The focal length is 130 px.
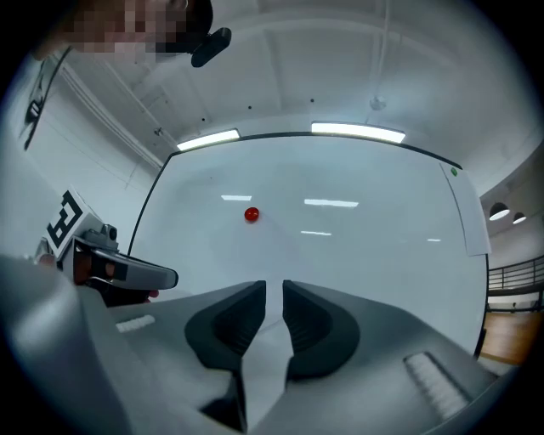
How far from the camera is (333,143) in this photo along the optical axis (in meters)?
0.300

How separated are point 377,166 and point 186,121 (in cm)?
334.5

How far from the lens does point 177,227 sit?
28.7 centimetres

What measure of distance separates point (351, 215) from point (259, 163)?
9.55 inches

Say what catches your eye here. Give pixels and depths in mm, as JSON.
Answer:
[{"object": "magnet", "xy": [251, 216], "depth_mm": 247}]

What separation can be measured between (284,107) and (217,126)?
4.502 ft

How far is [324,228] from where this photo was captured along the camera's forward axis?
0.723 feet

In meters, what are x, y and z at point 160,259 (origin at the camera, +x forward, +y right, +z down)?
(0.262, -0.291, 0.110)

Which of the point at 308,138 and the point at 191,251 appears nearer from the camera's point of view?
the point at 191,251

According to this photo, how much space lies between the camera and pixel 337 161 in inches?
10.83

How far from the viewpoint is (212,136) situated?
5.236 ft

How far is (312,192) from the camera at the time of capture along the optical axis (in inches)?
9.97

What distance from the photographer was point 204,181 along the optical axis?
1.077 ft

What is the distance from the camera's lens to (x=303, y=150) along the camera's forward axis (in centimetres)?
30.4

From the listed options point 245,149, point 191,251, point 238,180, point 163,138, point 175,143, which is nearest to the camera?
point 191,251

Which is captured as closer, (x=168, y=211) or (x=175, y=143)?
(x=168, y=211)

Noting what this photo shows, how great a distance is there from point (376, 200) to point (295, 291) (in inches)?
9.87

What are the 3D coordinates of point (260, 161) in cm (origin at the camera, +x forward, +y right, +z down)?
(31.4, -3.1, -14.2)
